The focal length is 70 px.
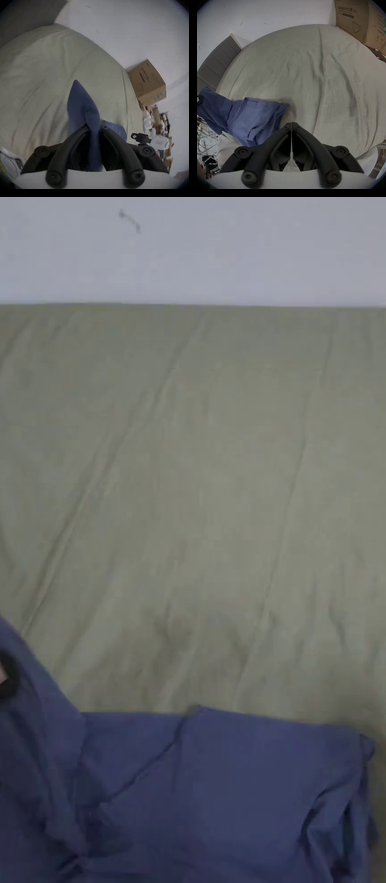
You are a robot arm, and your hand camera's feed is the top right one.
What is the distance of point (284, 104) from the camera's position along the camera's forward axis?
191 millimetres

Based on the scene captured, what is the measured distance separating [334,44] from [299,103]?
0.368m

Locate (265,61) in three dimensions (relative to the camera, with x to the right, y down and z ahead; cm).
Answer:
(-13.9, -17.6, 32.9)

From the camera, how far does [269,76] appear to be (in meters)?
0.263

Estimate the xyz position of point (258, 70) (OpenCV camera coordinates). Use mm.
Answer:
(-167, -120, 311)

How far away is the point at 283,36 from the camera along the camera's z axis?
0.457m

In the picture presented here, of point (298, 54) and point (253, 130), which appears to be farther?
point (298, 54)

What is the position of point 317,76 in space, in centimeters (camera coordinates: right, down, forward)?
(8.3, -5.7, 20.9)

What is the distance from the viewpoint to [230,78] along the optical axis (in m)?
0.407

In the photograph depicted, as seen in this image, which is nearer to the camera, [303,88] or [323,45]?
[303,88]

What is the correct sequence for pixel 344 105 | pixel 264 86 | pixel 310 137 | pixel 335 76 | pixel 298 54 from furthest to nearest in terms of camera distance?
pixel 298 54 > pixel 264 86 > pixel 335 76 > pixel 344 105 > pixel 310 137

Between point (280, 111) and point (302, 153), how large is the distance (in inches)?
5.01

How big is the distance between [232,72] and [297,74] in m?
0.576

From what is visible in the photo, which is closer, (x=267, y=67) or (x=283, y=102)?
(x=283, y=102)

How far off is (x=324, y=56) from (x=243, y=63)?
0.555 meters

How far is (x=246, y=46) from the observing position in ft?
2.441

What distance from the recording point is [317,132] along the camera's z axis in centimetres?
14.5

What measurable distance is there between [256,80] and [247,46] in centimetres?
90.3

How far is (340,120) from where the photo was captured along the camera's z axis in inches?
5.51

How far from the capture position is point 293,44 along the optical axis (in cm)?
33.8

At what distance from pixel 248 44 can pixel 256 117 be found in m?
1.197

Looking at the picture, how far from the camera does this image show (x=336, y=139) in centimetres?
12.4

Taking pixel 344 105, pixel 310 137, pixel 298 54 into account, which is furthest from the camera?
pixel 298 54
